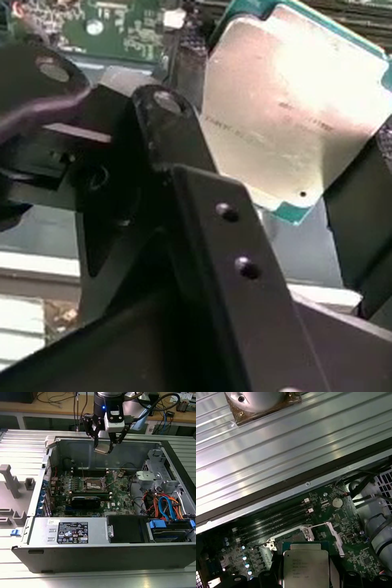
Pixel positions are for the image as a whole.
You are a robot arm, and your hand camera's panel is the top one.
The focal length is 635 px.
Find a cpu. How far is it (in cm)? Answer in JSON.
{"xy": [309, 85], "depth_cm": 14.2}
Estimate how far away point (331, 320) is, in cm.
9.0
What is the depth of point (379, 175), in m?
0.142
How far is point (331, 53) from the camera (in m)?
0.139
